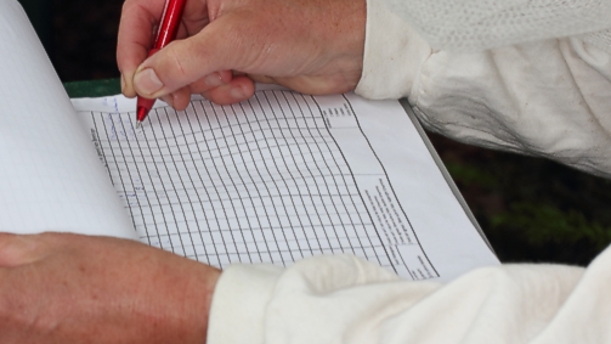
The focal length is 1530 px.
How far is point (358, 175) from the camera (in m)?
0.796
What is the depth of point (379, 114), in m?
0.860
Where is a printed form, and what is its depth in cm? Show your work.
Location: (284, 182)
Endpoints: (95, 146), (467, 215)
Size in pixels = √((467 − 95)² + (215 − 146)²) = 378 px
True size ≈ 19.5 cm
Depth = focal length × true size / size in pixels = 1530 × 19.5 / 378 = 78.9 cm
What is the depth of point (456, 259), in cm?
74.3
